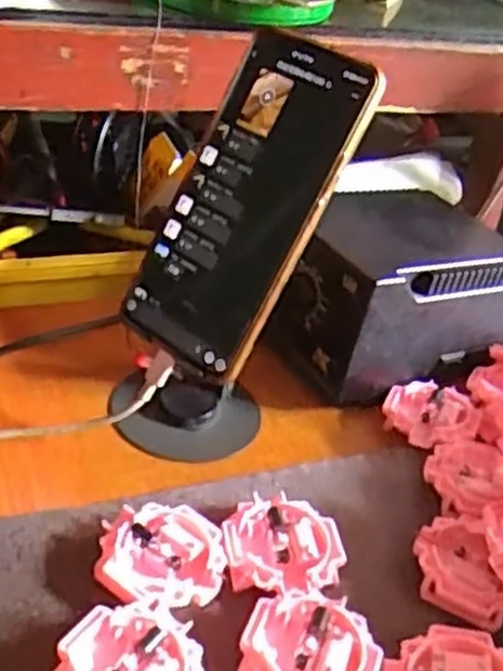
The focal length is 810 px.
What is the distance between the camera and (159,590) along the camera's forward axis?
332mm

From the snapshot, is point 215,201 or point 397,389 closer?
point 215,201

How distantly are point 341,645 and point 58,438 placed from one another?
17.6 centimetres

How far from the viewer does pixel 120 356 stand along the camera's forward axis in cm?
47.2

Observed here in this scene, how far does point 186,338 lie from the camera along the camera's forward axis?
400 mm

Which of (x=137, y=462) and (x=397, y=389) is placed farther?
(x=397, y=389)

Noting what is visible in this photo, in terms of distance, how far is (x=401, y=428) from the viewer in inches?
17.97

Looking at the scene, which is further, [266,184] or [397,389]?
[397,389]

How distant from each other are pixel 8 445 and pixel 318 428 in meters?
0.17

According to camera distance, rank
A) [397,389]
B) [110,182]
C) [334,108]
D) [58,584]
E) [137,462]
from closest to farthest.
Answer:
[58,584] → [334,108] → [137,462] → [397,389] → [110,182]

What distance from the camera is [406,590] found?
37.3 cm

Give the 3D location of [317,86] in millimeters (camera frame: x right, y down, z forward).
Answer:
(31, -119, 380)

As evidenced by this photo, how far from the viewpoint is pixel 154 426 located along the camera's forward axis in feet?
1.43

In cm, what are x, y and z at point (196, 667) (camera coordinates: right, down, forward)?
(-2.1, 12.4, 30.8)

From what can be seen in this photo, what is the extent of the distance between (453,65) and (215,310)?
0.935 ft

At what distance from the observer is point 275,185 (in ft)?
1.26

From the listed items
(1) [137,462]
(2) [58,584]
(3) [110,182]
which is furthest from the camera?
(3) [110,182]

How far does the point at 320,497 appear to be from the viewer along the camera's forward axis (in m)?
0.41

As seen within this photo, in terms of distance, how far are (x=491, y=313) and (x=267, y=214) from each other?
0.18 meters

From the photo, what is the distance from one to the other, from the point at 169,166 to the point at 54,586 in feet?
1.03

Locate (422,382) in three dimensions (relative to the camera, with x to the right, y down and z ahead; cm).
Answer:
(10.3, 2.8, 49.0)

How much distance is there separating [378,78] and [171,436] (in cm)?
21.0

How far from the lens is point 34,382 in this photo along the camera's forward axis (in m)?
0.46
